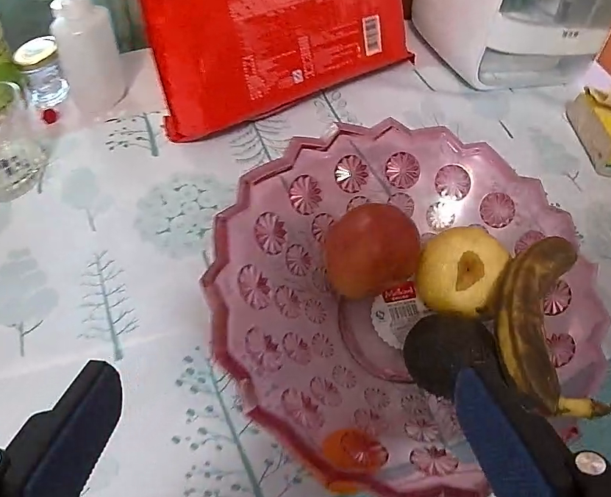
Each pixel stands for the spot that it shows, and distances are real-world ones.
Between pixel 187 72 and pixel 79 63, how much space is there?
0.126 metres

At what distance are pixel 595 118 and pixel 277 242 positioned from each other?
408mm

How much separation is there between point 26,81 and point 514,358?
51.8 cm

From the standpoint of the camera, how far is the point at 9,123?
31.2cm

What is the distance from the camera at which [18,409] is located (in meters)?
0.263

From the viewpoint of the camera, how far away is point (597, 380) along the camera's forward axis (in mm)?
241

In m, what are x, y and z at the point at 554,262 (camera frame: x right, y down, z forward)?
(0.166, 0.009, 0.269)

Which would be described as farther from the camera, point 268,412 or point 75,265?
point 75,265

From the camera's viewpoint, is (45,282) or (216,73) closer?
(45,282)

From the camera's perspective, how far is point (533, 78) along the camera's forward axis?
511 millimetres

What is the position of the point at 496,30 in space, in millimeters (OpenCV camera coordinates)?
(204, -227, 406)

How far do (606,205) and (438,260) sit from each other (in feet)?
0.914

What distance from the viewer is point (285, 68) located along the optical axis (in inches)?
15.45

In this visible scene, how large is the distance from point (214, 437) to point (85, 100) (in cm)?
35.4

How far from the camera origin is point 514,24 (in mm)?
395

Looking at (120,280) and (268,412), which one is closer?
(268,412)

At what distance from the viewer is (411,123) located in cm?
45.1

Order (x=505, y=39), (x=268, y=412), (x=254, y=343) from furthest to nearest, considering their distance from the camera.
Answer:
(x=505, y=39) → (x=254, y=343) → (x=268, y=412)

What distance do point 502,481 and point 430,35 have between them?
1.779 ft

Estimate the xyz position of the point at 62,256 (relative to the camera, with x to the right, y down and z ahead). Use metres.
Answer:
(-0.199, 0.007, 0.334)

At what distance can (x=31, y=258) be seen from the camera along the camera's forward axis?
1.082ft

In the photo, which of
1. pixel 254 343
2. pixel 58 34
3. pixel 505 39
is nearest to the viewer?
pixel 254 343

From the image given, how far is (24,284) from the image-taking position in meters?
0.316
